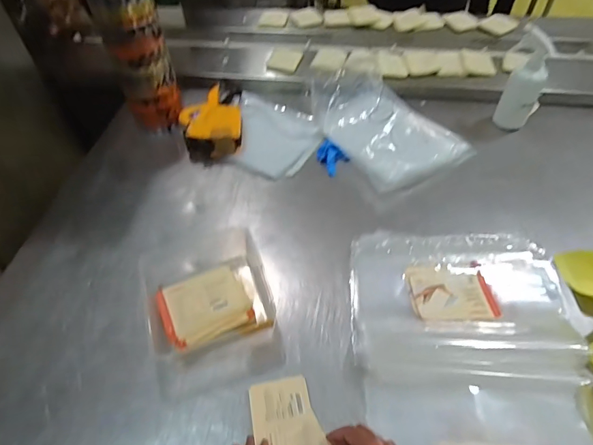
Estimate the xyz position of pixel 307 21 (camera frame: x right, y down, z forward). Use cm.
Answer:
(3.3, -63.1, 122.8)

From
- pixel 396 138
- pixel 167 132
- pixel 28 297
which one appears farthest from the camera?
pixel 167 132

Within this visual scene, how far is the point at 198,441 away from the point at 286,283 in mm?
274

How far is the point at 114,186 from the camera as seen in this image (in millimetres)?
894

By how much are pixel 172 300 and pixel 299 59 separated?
76.7 cm

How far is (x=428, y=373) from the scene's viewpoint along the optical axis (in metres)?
0.58

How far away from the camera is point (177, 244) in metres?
0.70

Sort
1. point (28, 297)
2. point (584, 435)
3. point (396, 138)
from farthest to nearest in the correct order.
point (396, 138) > point (28, 297) > point (584, 435)

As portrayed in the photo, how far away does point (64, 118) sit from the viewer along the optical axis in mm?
1181

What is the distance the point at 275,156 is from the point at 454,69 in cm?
54.0

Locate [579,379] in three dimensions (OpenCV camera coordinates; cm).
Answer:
(39.9, 22.1, 56.6)

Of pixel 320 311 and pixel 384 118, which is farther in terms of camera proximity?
pixel 384 118

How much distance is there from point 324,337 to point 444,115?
2.164 ft

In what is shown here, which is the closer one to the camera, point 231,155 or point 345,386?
point 345,386

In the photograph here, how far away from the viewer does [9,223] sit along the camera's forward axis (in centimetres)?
101.8

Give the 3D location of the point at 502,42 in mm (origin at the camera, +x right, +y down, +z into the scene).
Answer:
(579, -508, 1115)

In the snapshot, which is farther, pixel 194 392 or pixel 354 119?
pixel 354 119

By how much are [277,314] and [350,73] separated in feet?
1.97

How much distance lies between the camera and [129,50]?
32.01 inches

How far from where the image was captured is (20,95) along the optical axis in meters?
1.04

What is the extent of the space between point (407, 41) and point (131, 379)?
1188 millimetres

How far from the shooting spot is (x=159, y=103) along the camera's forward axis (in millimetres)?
906

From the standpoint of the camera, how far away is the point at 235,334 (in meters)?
0.64
